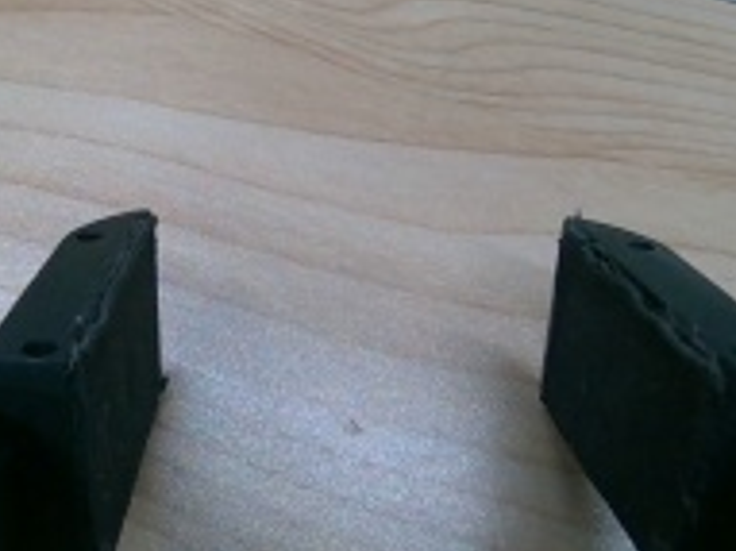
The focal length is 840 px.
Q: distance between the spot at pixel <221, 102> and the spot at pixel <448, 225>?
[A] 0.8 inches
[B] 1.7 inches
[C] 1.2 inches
B
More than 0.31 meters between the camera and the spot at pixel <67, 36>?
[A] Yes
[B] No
B
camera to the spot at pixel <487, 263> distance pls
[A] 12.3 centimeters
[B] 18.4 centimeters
A
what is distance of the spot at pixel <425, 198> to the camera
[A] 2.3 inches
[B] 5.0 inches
B
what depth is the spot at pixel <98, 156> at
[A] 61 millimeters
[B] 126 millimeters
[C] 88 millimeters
B
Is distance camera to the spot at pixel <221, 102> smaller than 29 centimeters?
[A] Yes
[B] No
A
